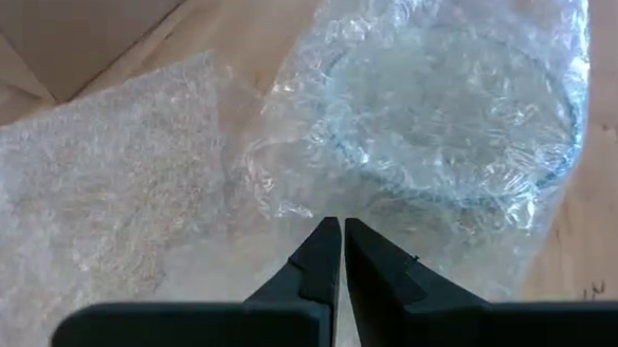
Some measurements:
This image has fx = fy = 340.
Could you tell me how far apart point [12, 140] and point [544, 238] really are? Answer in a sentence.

In the real scene, point [12, 140] and point [544, 238] are separated by 15.4 in, point to point.

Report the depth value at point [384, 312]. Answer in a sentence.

From the look of it, point [384, 312] is 2.6 in from the camera.

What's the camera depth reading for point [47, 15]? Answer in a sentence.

From the lens, point [47, 15] is about 9.9 in away.

